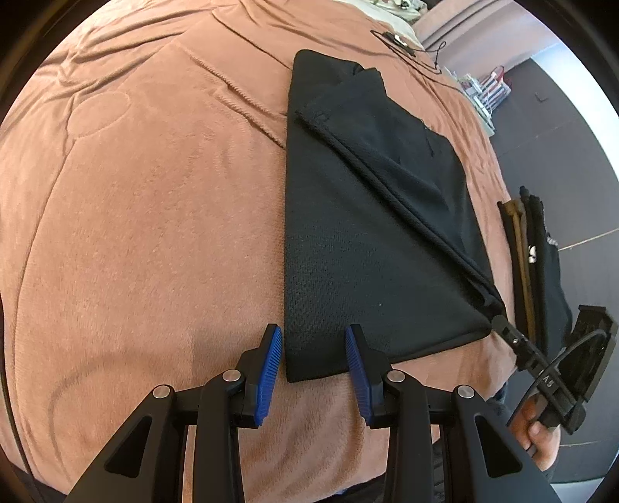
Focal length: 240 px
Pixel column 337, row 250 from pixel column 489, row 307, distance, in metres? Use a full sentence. The actual distance between pixel column 337, row 250 and pixel column 489, row 307 is close to 0.210 m.
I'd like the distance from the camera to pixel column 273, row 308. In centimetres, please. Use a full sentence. Measured from the camera, pixel column 273, row 308 is 12.5 cm away.
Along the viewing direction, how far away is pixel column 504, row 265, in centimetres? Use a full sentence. From where the picture was taken, pixel column 504, row 265 is about 31.6 cm away.
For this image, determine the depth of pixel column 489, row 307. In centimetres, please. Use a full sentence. The distance from the camera to pixel column 489, row 307 is 21.4 cm.
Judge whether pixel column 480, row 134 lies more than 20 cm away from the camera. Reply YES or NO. YES
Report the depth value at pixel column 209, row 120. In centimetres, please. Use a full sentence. Pixel column 209, row 120 has a depth from the camera of 13.0 cm.
